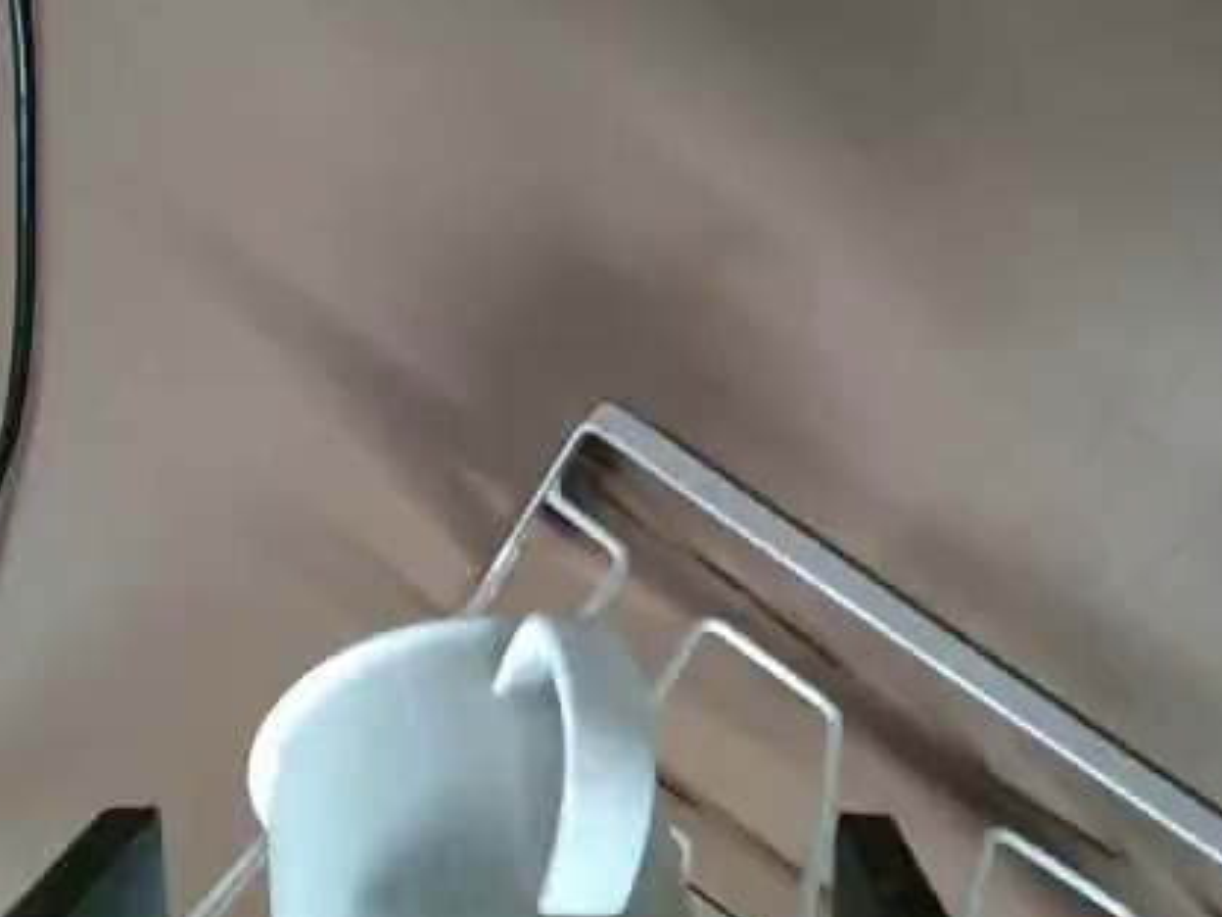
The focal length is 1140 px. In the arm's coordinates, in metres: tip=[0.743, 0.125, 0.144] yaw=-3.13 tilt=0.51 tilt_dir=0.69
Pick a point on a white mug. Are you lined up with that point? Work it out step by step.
White mug: pixel (489, 903)
Where the gripper would land: (505, 829)
Gap right in the picture ≈ 0.003 m
Gap up in the picture ≈ -0.003 m
Picture right, in the arm's axes = (cos(yaw), sin(yaw)) = (cos(-3.13), sin(-3.13)) = (-1.000, -0.012)
Picture up, in the arm's axes = (-sin(yaw), cos(yaw)) = (0.012, -1.000)
Move = gap right * picture right + gap up * picture up = 0.003 * (-1.000, -0.012) + (-0.003) * (0.012, -1.000) = (-0.003, 0.003) m
Target = tip + move = (0.743, 0.125) + (-0.003, 0.003) = (0.740, 0.128) m
Length of the move = sqrt((-0.003)^2 + 0.003^2) = 0.004 m
Lined up (within 0.02 m)? 0.004 < 0.02, so yes
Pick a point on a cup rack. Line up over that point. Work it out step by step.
Cup rack: pixel (1006, 692)
Where the gripper would land: (505, 829)
Gap right in the picture ≈ 0.060 m
Gap up in the picture ≈ -0.052 m, after correcting for the viewing angle (in raw pixels, the point is above the landing spot)
Picture right, in the arm's axes = (cos(yaw), sin(yaw)) = (cos(-3.13), sin(-3.13)) = (-1.000, -0.012)
Picture up, in the arm's axes = (-sin(yaw), cos(yaw)) = (0.012, -1.000)
Move = gap right * picture right + gap up * picture up = 0.060 * (-1.000, -0.012) + (-0.052) * (0.012, -1.000) = (-0.061, 0.051) m
Target = tip + move = (0.743, 0.125) + (-0.061, 0.051) = (0.682, 0.176) m
Length of the move = sqrt((-0.061)^2 + 0.051^2) = 0.080 m
Lined up before the move (within 0.02 m)? 0.080 >= 0.02, so no
